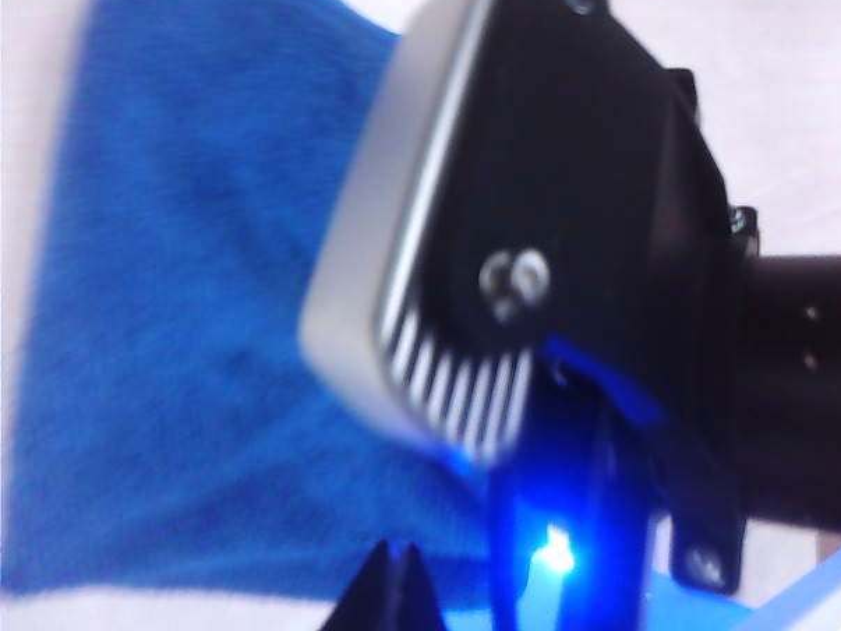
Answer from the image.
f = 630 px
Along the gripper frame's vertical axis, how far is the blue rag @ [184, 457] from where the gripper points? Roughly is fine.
0.04 m down.
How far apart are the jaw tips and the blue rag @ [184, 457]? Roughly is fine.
0.10 m.
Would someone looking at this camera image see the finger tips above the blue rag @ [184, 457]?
No.
